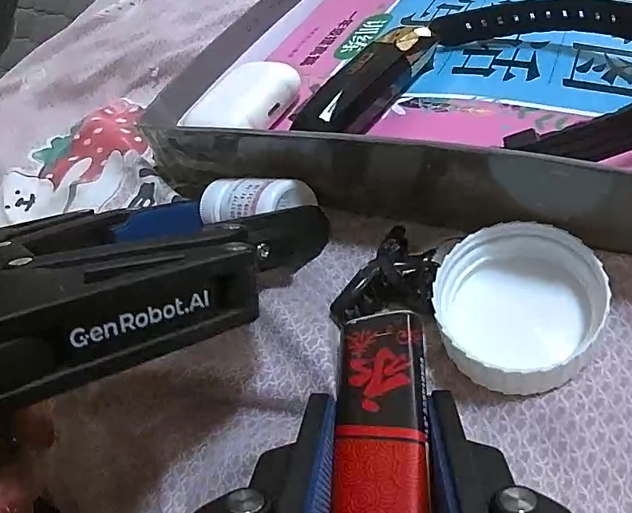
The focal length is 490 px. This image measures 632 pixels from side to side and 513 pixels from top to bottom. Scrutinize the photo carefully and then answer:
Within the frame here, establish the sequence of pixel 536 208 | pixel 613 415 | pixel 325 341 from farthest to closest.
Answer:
pixel 325 341
pixel 536 208
pixel 613 415

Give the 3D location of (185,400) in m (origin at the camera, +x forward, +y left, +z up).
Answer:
(0.158, 0.045, -0.048)

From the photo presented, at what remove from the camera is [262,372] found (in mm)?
154

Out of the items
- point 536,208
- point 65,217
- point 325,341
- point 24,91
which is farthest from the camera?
point 24,91

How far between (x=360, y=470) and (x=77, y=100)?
379mm

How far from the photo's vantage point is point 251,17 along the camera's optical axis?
27.1cm

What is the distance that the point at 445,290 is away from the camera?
0.452ft

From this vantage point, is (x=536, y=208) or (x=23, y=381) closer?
(x=23, y=381)

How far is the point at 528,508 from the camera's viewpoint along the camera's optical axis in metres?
0.07

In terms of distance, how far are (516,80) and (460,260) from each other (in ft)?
0.31

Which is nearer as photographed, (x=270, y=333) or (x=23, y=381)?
(x=23, y=381)

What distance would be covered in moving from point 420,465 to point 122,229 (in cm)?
13.9

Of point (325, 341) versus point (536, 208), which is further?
point (325, 341)

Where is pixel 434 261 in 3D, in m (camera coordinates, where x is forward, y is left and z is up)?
(0.149, -0.037, -0.001)

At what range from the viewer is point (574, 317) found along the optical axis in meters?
0.12

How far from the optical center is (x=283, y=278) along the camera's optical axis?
175mm

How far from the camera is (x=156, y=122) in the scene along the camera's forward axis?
0.23 metres

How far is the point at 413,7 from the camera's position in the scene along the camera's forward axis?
25.8cm

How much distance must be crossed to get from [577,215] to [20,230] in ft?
0.61

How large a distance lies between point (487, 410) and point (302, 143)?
0.339 ft

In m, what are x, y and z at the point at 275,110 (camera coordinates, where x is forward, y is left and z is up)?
(0.219, 0.020, 0.067)

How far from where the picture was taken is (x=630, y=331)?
0.381ft

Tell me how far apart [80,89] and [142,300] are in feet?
1.14
